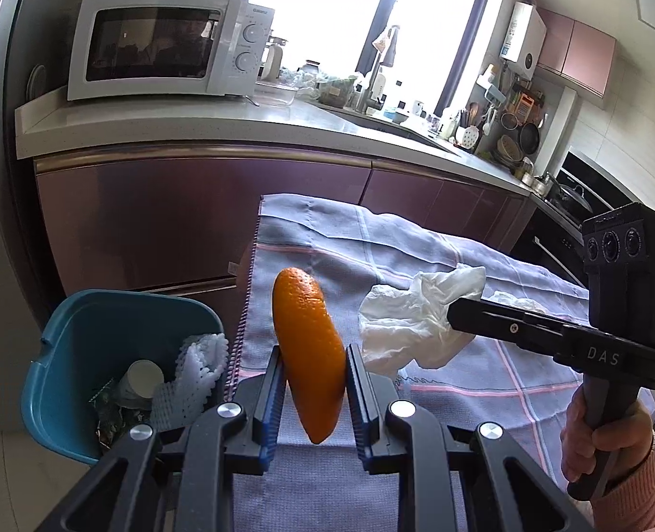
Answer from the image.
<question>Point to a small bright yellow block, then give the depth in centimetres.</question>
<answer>I don't see a small bright yellow block.</answer>
<question>Work out whether the spot at (306, 497) or the spot at (530, 184) is the more distant one.</question>
<answer>the spot at (530, 184)</answer>
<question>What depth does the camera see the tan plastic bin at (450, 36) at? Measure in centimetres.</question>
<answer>This image doesn't seem to have a tan plastic bin in it.</answer>
<question>Could you estimate how far the bin at (72, 333) is from the camera? Measure in centimetres.</question>
<answer>around 22.3 cm</answer>
<question>How far would I have to move to get from the spot at (165, 306) to the spot at (463, 210) in a straight line? Measure in centimetres.</question>
<answer>around 113.3 cm</answer>
